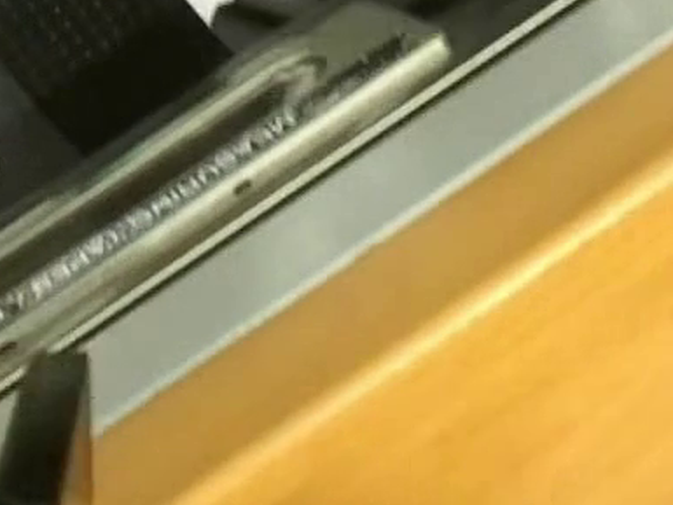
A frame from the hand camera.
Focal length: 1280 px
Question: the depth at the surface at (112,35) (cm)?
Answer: 44.2 centimetres

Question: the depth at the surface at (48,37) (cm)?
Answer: 43.2 centimetres

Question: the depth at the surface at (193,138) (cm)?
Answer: 35.0 centimetres

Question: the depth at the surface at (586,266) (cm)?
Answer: 25.4 centimetres

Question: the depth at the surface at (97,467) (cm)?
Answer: 25.4 centimetres

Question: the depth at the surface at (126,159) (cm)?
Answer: 35.5 centimetres

